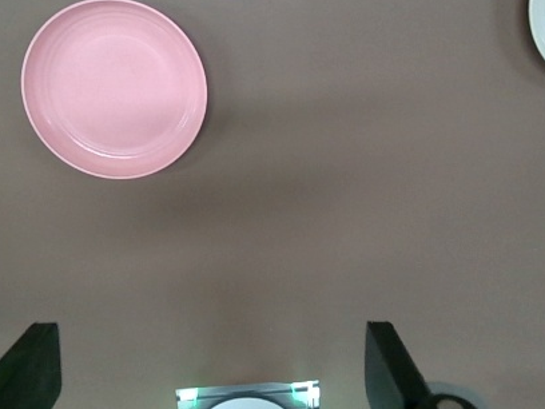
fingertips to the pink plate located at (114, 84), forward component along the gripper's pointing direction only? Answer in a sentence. For the fingertips to be even with the pink plate, the arm must advance 16.5 inches.
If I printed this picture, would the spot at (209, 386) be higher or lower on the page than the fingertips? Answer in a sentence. In the picture, the spot at (209, 386) appears lower than the fingertips.
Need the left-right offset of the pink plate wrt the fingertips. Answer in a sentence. For the fingers to line up with the pink plate, the hand should shift 5.4 inches to the left.
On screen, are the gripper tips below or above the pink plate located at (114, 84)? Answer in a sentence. The gripper tips appear below the pink plate located at (114, 84) in the photo.
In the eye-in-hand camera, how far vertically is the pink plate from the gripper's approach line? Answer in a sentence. In the wrist camera image, the vertical offset of the pink plate from the gripper's pointing line is 3.3 inches up.
